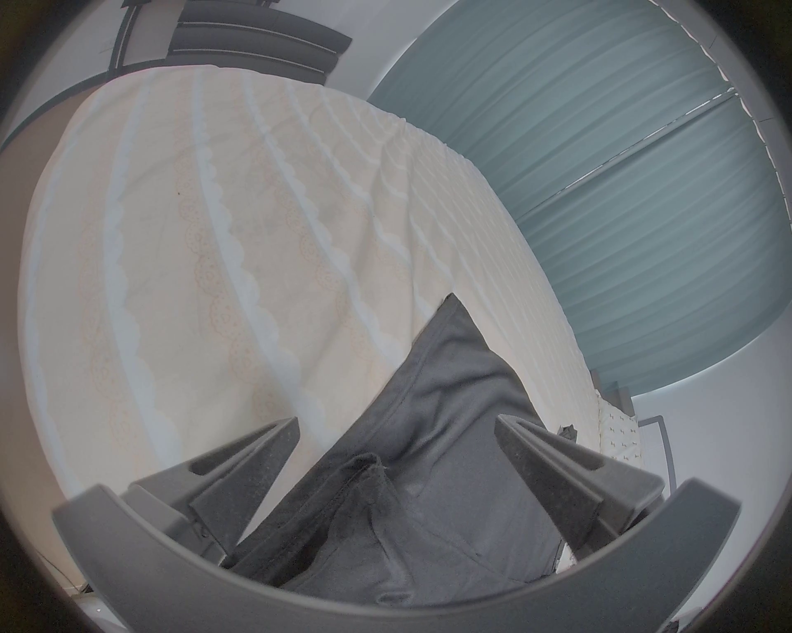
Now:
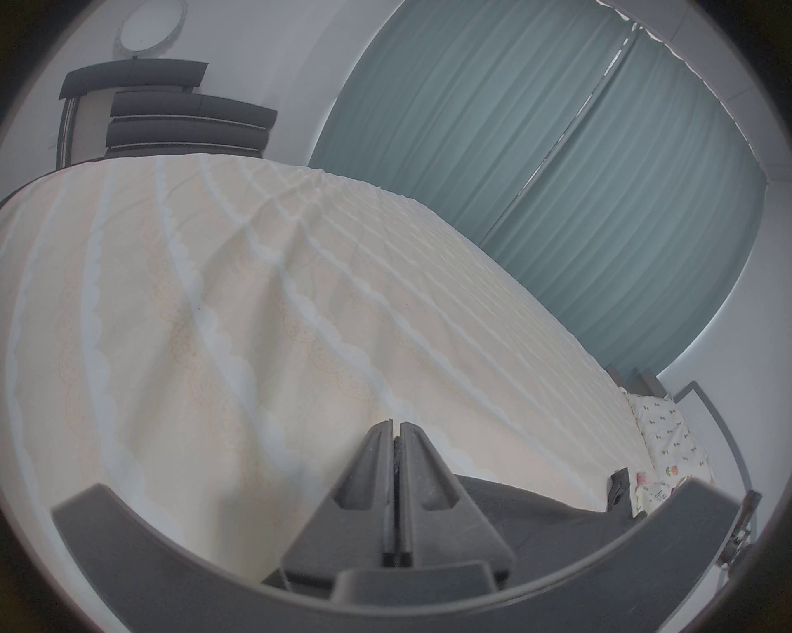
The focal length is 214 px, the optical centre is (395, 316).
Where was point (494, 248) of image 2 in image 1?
[528, 228]
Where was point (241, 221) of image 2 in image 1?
[372, 160]
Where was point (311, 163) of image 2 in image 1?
[372, 95]
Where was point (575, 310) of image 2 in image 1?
[580, 309]
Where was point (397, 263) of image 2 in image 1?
[459, 219]
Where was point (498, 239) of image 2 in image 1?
[534, 221]
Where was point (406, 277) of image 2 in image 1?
[464, 231]
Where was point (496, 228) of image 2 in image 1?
[535, 211]
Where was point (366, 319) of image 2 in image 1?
[446, 249]
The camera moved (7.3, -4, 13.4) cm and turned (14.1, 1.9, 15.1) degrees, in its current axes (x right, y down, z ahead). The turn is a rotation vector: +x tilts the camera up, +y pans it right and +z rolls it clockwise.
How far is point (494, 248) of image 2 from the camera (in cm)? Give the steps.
Match in image 1: (528, 228)
Lens distortion: too large to triangulate
Depth by eye ≈ 130.4 cm
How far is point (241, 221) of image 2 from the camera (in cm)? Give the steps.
Match in image 1: (372, 160)
Lens distortion: too large to triangulate
Depth by eye ≈ 19.0 cm
